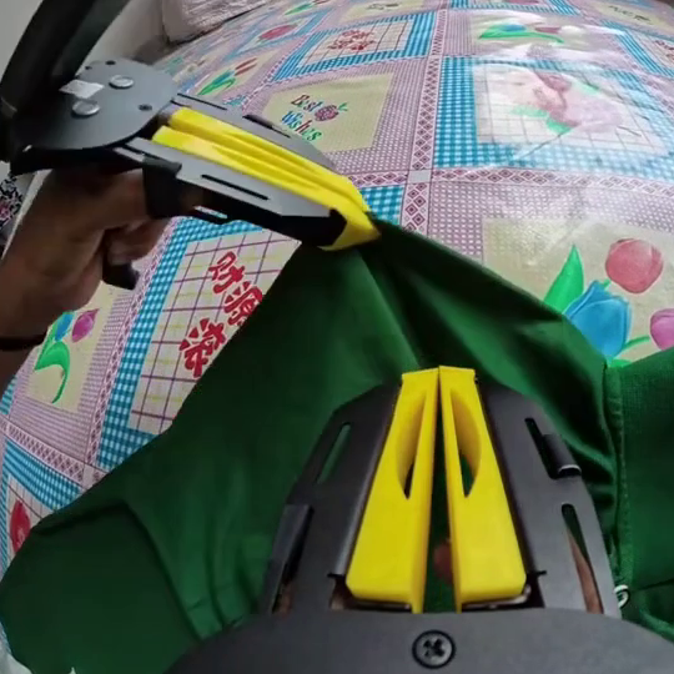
> From the camera's point of view, is the spot at pixel (463, 177) more than 10 cm away?
Yes
> How far from the camera would you say the spot at pixel (619, 244) is?
18.9 cm
> Which has more distance from the camera: the spot at pixel (214, 352) or the spot at pixel (582, 451)?
The spot at pixel (214, 352)
